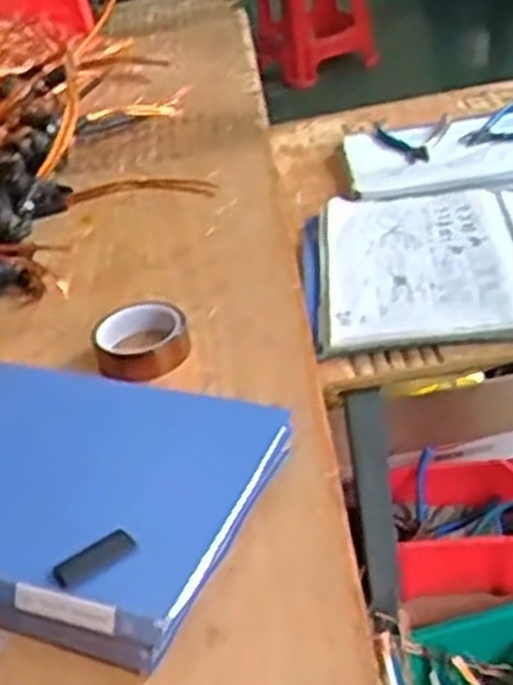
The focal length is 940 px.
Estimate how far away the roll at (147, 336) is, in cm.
93.5
